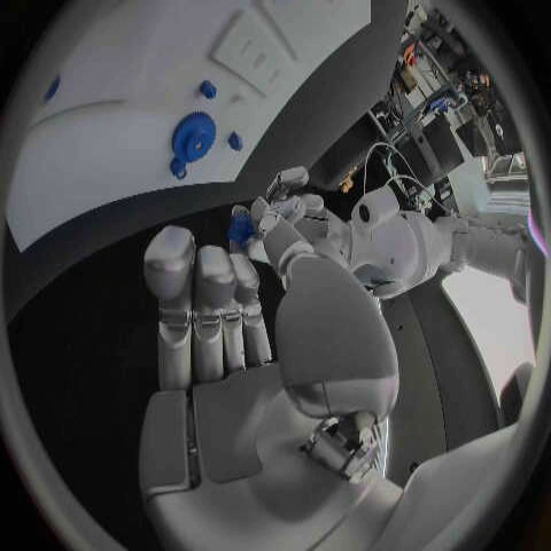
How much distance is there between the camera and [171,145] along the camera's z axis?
0.473ft

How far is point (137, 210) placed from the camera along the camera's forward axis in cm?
18.2

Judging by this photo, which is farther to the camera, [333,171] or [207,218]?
[333,171]

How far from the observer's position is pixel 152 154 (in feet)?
0.433

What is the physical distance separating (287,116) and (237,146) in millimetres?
137

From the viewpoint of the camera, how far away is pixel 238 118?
184 millimetres

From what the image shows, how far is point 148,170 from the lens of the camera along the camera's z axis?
0.476 feet

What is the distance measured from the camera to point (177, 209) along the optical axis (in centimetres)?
26.4

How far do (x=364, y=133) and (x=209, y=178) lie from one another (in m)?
1.266

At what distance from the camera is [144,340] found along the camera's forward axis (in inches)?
16.59

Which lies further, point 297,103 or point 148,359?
point 148,359

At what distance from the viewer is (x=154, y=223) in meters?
0.237

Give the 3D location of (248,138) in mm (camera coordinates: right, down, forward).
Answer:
(-41, -198, 237)

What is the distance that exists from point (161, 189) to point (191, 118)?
111mm

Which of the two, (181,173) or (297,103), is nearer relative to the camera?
(181,173)

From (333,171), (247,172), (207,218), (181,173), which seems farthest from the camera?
(333,171)

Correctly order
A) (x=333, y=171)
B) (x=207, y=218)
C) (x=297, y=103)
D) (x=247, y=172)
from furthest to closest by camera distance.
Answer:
(x=333, y=171)
(x=207, y=218)
(x=247, y=172)
(x=297, y=103)

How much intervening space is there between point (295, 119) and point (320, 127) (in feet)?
0.480

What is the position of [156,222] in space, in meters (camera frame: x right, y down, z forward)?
(-0.216, -0.081, 0.240)

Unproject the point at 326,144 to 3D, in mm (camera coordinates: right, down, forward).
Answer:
(212, -403, 491)

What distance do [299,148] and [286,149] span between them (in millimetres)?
65

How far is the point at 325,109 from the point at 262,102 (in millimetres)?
218

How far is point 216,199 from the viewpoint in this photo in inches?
13.52
